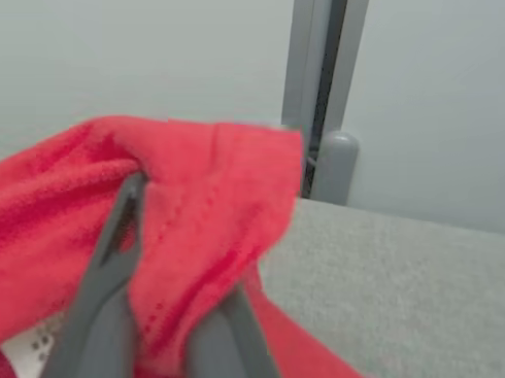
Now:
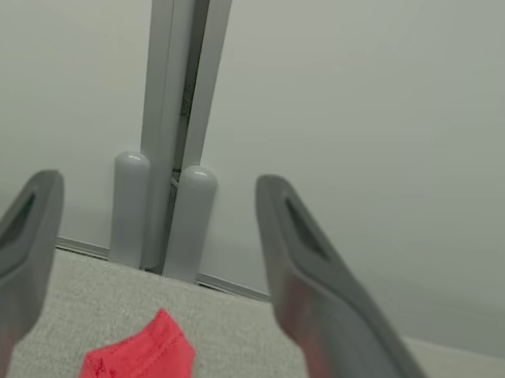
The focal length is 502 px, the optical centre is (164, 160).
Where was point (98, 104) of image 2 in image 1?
[241, 81]
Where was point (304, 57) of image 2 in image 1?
[449, 13]
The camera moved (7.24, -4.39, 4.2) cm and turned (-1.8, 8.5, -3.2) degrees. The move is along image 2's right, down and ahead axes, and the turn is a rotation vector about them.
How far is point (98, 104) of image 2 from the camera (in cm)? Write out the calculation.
In image 1: (241, 81)
Lens distortion: small
Corrected for the turn = (241, 81) rotated by (1.8, -8.5, 3.2) degrees = (171, 68)
Parallax in x = 171 - 98 = 73 px
Pixels from centre = 171 - 164 = 7 px
Depth = (focal length * move right - pixels from centre * move ahead) / parallax = (502 * 7.24 - 7 * 4.2) / 73 = (3634.48 - 29.4) / 73 = 3605.08 / 73 = 49.4 cm
